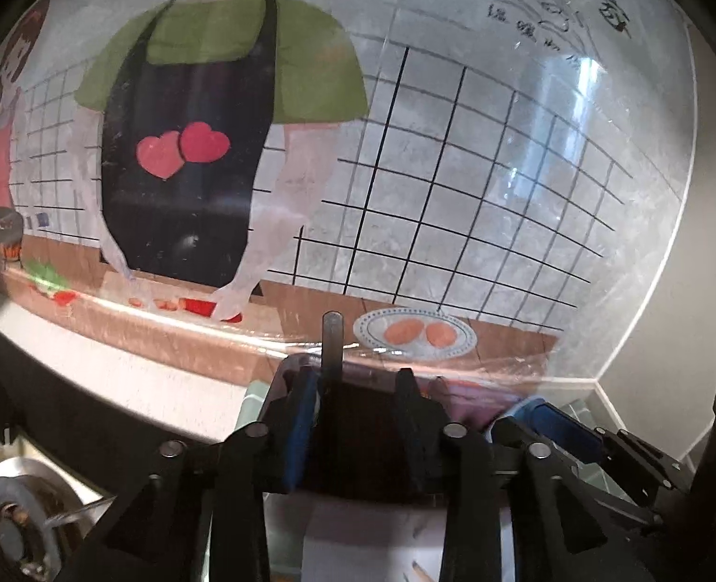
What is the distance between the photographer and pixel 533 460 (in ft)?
0.19

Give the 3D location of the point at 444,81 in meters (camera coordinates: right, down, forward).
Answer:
(0.058, -0.139, 0.149)

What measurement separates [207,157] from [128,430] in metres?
0.23

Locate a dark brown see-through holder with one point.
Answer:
(362, 431)

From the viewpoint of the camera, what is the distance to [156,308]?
23.1cm

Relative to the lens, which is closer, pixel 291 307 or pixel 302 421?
pixel 302 421

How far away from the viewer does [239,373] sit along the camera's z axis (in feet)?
0.83

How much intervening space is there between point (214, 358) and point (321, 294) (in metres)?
0.12

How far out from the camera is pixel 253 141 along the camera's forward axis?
168mm

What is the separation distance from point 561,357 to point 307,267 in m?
0.30

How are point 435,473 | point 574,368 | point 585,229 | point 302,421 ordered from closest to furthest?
1. point 435,473
2. point 302,421
3. point 585,229
4. point 574,368

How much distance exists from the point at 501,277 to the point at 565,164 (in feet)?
0.37

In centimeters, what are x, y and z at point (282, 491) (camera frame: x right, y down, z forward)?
(-1.9, 5.1, 5.9)

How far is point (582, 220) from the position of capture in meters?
0.20

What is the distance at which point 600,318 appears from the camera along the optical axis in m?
0.25

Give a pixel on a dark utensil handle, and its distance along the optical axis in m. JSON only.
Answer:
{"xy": [331, 341], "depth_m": 0.161}

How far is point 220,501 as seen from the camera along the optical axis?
0.05 meters

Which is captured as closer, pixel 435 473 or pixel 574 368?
pixel 435 473

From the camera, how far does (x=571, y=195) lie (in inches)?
7.32
